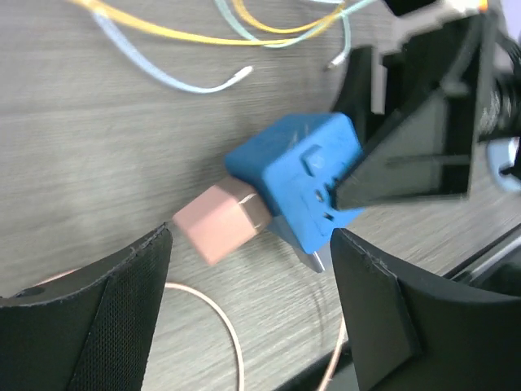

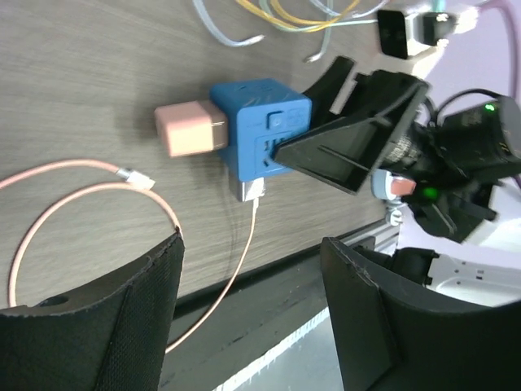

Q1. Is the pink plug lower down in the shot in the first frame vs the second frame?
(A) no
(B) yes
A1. (B) yes

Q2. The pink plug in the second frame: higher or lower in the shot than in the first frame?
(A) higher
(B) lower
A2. (A) higher

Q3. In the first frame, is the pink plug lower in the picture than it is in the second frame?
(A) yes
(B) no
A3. (A) yes

